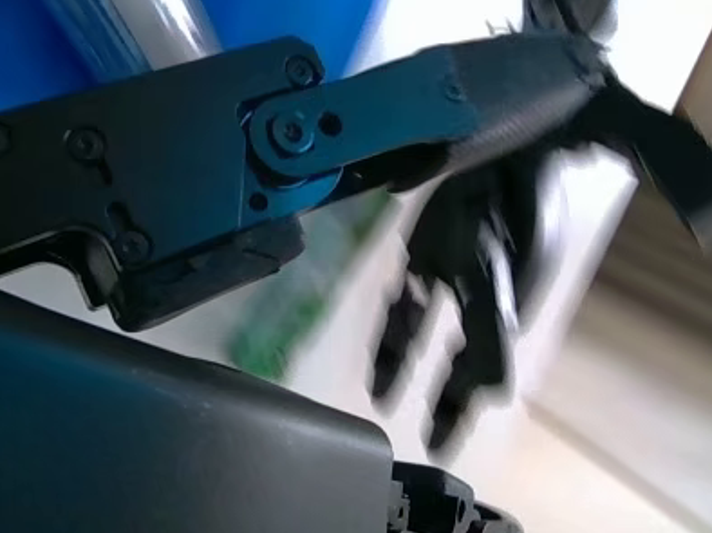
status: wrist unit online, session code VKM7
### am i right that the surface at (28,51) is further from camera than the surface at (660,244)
No

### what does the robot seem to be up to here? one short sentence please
it seems to be moving its gripper around over a white surface, but the exact task isn't clear.

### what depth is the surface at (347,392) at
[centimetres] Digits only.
56.5

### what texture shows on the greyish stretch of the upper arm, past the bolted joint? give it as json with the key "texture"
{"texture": "fine ridges"}

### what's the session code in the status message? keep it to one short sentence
the session code is VKM7.

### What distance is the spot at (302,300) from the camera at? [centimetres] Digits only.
45.6

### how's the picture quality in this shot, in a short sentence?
it's bright, with the near metal parts fairly sharp but a lot of blur further back.

